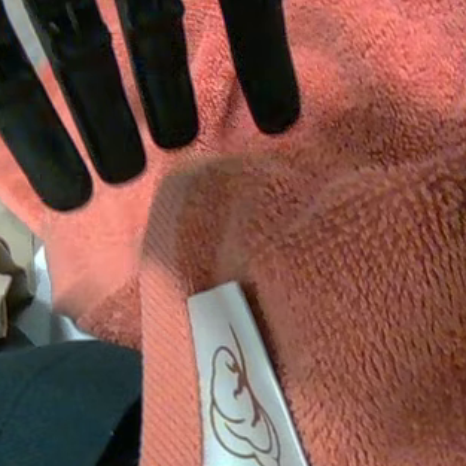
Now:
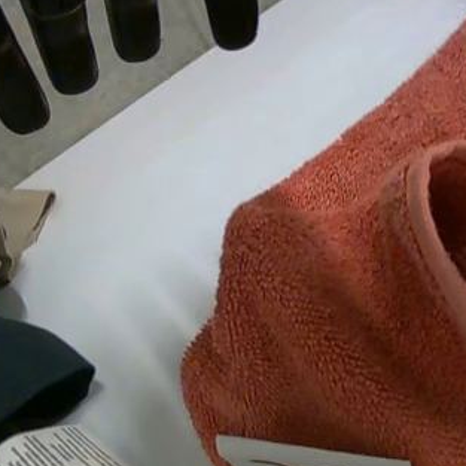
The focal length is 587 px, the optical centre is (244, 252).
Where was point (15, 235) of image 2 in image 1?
[17, 242]
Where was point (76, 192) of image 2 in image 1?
hidden
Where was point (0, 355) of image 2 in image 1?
[53, 393]
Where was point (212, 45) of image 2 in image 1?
out of view
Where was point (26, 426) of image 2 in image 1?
out of view
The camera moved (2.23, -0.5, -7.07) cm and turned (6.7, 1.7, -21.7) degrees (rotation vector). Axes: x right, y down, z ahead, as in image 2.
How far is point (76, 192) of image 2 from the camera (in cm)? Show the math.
Match in image 1: hidden, so can't triangulate
Depth by eye ≈ 48.6 cm
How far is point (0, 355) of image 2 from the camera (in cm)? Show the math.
Match in image 1: (53, 393)
Lens distortion: small
Corrected for the turn = (53, 393) rotated by (-6.7, -1.7, 21.7) degrees = (-25, 380)
Disparity in x = -25 − 0 = -25 px
Pixels from centre = -25 − 244 = -269 px
Depth = (focal length × move right − pixels from centre × move ahead) ÷ disparity = (587 × 2.23 − (-269) × (-7.07)) ÷ (-25) = (1309.01 − 1901.83) ÷ (-25) = -592.82 ÷ (-25) = 23.7 cm
